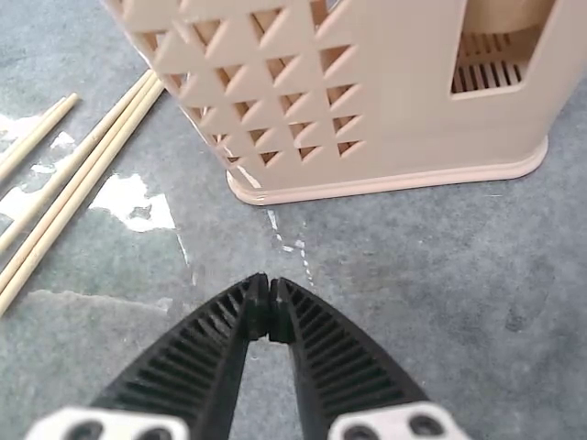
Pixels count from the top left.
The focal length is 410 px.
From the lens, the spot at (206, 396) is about 82 millimetres away.
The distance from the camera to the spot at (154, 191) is 216 millimetres.
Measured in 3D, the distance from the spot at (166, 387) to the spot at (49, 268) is 159 millimetres.
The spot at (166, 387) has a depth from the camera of 84 millimetres.
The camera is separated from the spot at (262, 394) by 163 millimetres.
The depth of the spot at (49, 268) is 208 millimetres.
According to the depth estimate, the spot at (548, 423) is 141 millimetres from the camera.
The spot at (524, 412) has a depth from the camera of 144 millimetres.
